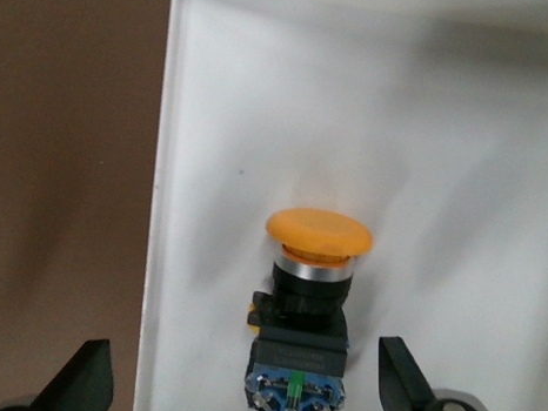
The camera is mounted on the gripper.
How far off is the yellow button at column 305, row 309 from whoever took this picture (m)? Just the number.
0.183
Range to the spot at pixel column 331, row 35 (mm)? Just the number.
175
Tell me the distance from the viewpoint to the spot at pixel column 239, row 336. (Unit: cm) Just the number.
20.6
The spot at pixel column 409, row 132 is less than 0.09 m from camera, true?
nope
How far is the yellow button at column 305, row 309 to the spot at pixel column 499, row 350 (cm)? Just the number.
9.5
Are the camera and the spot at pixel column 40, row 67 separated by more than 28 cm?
yep
